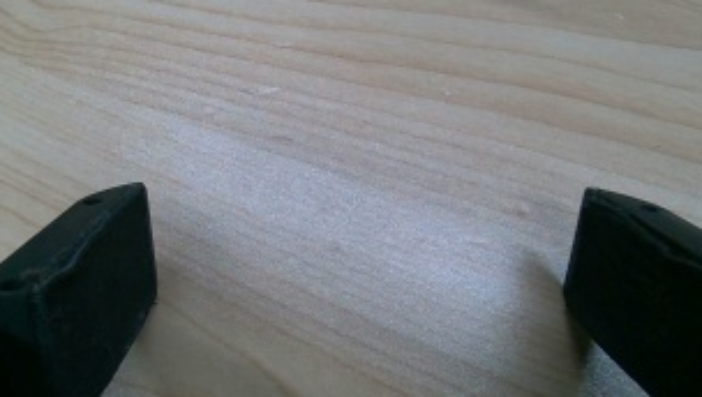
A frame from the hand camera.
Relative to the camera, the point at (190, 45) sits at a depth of 127 mm.
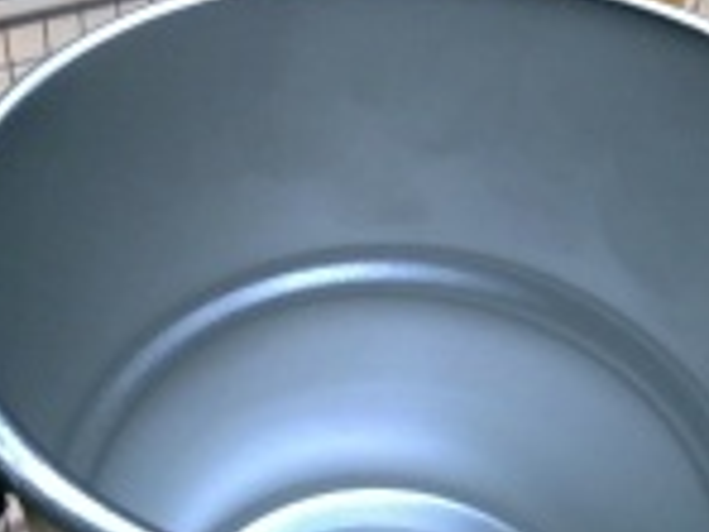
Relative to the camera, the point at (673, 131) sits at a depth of 98 mm.
